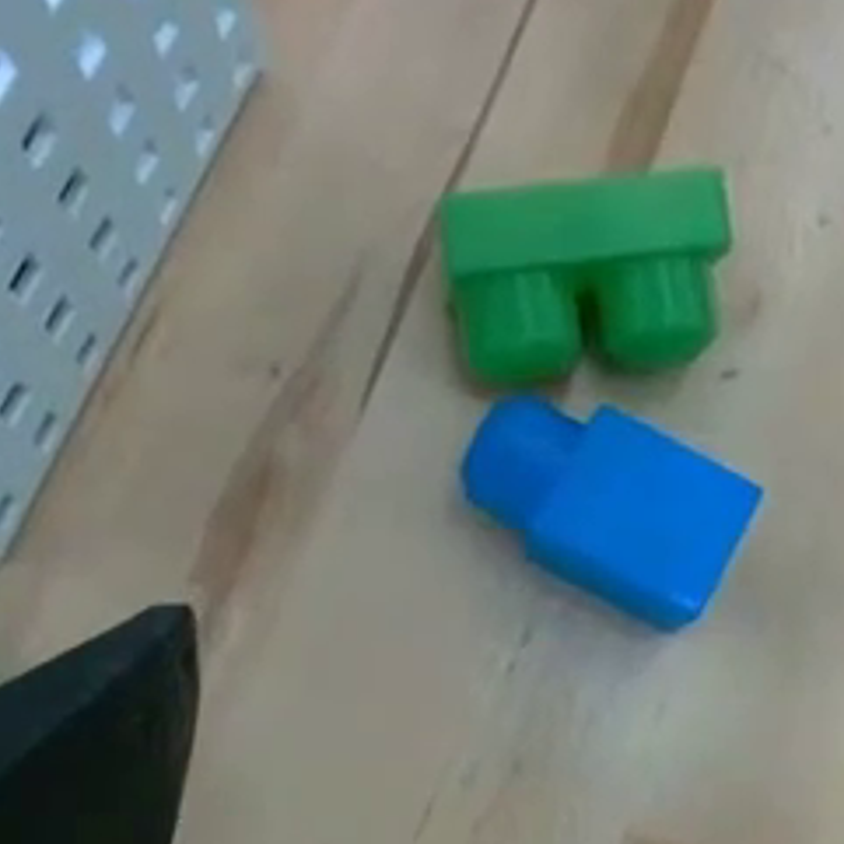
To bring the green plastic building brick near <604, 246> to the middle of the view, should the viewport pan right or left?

right

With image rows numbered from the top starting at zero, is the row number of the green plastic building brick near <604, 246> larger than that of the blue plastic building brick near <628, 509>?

no

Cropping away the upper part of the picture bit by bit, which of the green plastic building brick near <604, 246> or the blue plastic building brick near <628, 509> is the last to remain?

the blue plastic building brick

